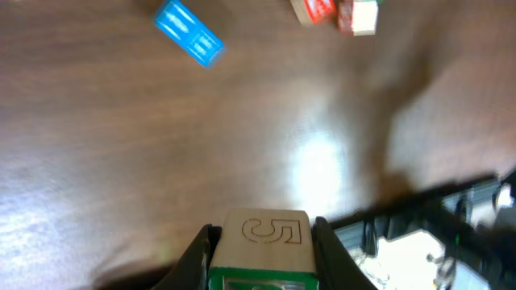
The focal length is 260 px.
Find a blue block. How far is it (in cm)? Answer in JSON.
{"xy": [178, 22], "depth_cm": 24.3}
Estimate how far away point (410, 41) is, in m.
0.366
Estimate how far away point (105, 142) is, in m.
0.294
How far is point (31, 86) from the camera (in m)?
0.252
